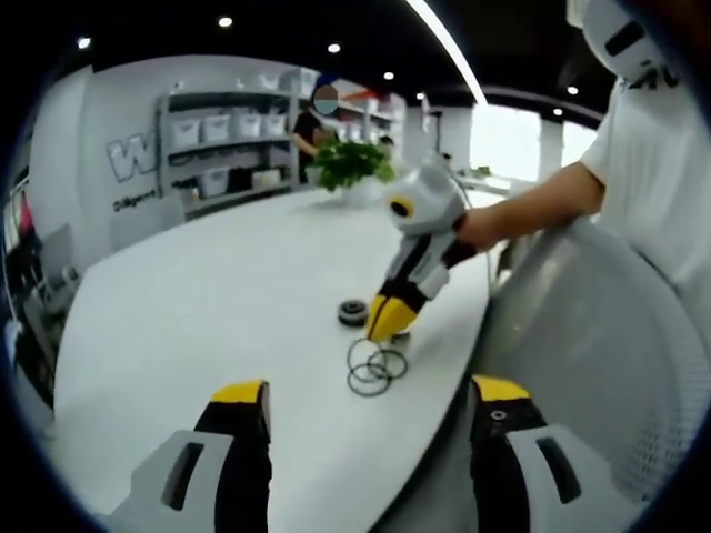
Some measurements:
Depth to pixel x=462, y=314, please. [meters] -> About 0.327 m.
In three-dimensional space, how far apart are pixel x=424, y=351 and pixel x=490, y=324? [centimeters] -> About 14.6 cm.
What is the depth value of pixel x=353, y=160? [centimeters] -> About 83.6 cm.
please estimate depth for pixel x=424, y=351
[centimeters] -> About 26.7 cm.
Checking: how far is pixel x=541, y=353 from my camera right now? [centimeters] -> About 19.0 cm.
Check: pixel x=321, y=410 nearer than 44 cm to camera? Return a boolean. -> True
